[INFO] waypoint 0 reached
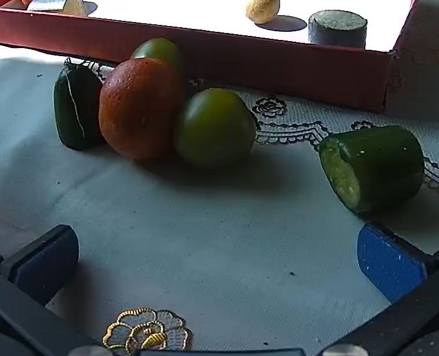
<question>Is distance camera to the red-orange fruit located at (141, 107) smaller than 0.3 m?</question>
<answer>yes</answer>
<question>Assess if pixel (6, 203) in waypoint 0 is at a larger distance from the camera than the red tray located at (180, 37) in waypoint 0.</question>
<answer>no</answer>
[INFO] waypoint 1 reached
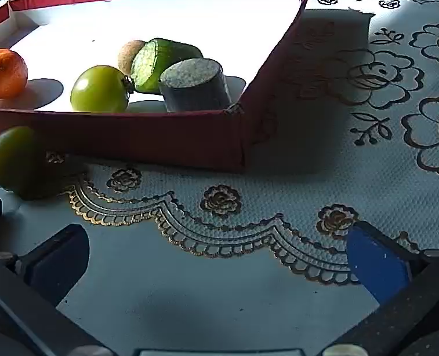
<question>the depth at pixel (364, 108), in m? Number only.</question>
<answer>0.219</answer>
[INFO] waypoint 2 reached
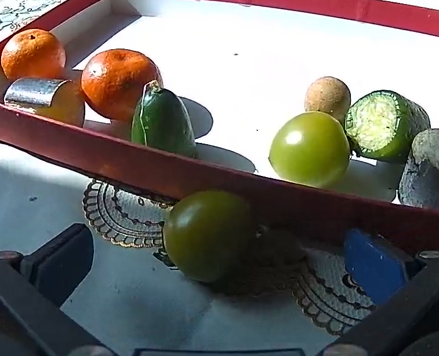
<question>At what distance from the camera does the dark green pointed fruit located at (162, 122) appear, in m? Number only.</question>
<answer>0.192</answer>
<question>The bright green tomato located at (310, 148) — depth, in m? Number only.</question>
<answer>0.178</answer>
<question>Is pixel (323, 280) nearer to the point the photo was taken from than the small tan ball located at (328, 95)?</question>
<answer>yes</answer>
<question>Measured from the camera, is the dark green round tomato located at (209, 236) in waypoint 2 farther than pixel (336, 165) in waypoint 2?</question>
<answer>no</answer>
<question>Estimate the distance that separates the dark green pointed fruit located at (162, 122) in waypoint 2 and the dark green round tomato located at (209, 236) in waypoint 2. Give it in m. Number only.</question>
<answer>0.065</answer>
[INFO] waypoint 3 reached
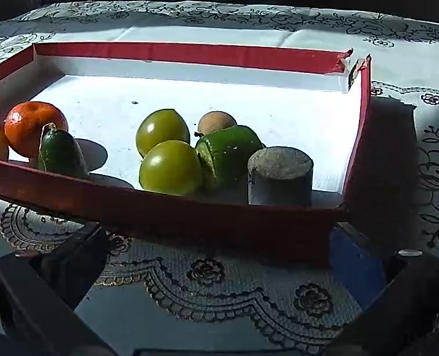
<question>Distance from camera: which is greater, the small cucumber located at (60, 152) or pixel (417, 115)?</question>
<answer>pixel (417, 115)</answer>
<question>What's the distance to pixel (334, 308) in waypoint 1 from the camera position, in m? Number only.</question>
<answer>0.143</answer>
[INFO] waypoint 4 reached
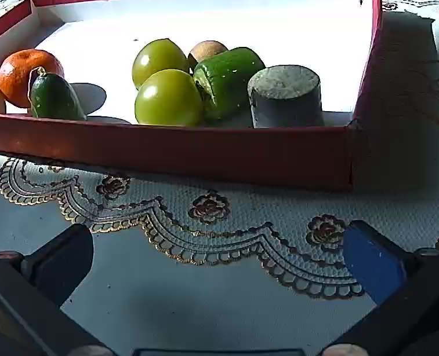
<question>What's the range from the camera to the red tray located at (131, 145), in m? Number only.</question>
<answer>0.193</answer>
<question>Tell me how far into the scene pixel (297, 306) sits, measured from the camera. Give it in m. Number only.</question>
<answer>0.148</answer>
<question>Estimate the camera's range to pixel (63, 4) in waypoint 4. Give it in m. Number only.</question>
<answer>0.367</answer>
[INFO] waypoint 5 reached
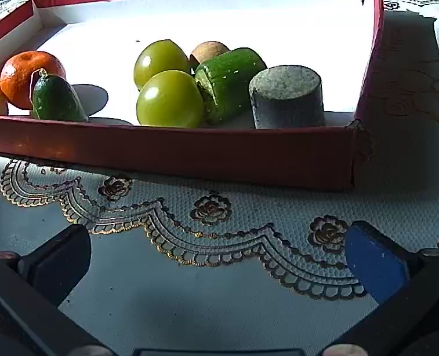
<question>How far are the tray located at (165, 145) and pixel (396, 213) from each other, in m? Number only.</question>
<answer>0.100</answer>
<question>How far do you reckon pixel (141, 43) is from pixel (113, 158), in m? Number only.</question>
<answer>0.144</answer>
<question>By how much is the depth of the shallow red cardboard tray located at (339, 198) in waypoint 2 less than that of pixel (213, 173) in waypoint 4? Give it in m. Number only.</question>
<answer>0.041</answer>
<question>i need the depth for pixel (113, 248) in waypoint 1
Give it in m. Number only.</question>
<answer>0.181</answer>
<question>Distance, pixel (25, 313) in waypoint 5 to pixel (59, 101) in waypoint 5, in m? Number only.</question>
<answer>0.174</answer>
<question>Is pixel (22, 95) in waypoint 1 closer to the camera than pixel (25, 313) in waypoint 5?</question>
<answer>no</answer>
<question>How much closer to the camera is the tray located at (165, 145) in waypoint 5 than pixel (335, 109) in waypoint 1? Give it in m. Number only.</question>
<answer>0.041</answer>
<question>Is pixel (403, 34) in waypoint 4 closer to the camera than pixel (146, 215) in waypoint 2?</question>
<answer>no</answer>
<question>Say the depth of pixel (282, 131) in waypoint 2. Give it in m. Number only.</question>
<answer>0.186</answer>
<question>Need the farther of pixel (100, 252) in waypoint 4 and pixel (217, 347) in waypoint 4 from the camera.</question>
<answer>pixel (100, 252) in waypoint 4</answer>
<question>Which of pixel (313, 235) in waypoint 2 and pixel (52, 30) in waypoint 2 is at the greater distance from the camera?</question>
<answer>pixel (52, 30) in waypoint 2</answer>
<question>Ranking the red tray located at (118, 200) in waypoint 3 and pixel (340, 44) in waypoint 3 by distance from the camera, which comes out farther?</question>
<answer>pixel (340, 44) in waypoint 3</answer>
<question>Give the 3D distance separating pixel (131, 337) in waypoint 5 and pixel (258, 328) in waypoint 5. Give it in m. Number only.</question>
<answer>0.045</answer>
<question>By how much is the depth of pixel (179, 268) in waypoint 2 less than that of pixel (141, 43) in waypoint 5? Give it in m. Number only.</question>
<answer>0.158</answer>
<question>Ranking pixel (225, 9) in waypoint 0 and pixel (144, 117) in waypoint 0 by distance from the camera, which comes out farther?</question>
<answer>pixel (225, 9) in waypoint 0</answer>
